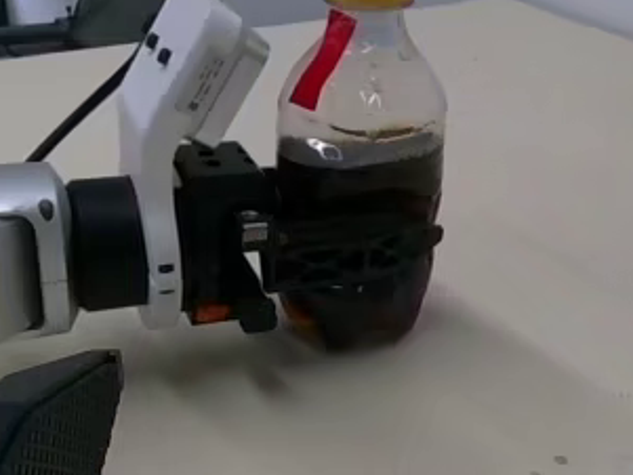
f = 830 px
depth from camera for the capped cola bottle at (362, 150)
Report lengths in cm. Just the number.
30.5
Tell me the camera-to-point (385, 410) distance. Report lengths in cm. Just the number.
31.5
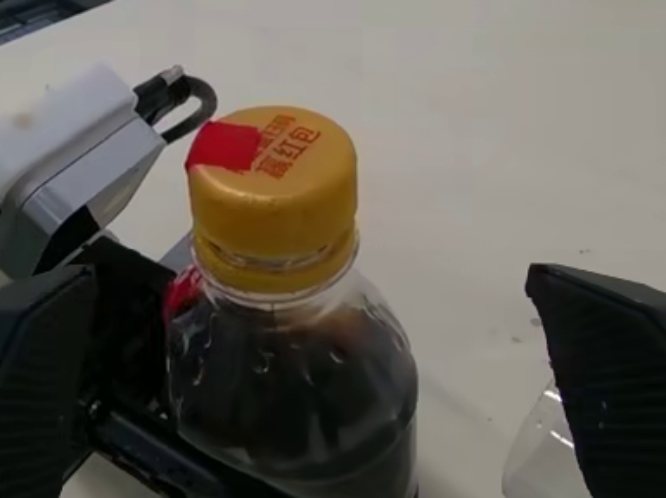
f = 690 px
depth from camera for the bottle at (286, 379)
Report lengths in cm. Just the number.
13.4
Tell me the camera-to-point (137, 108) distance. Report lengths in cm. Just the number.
17.2
